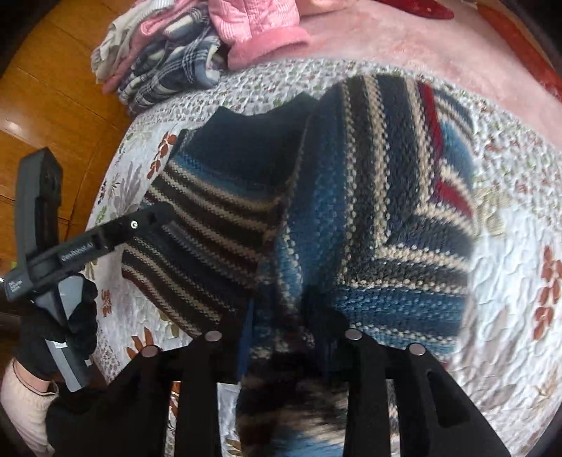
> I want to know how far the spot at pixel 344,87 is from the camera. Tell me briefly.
In this image, the depth of the spot at pixel 344,87 is roughly 115 mm.
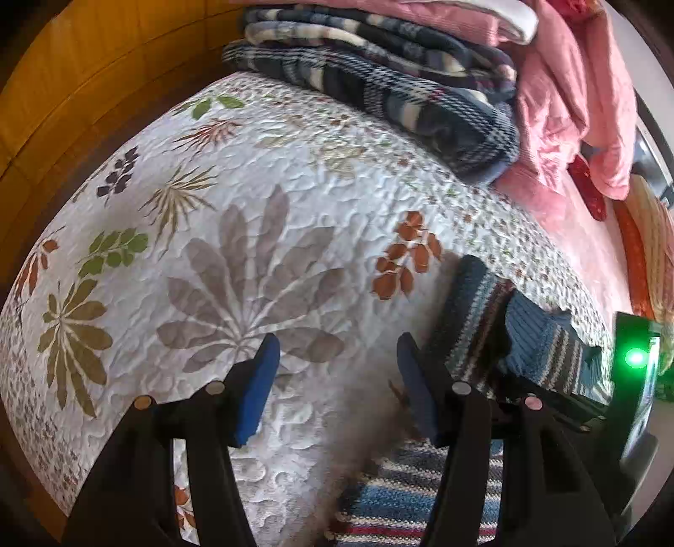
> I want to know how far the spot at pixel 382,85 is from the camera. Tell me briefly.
In this image, the depth of the spot at pixel 382,85 is roughly 243 mm.
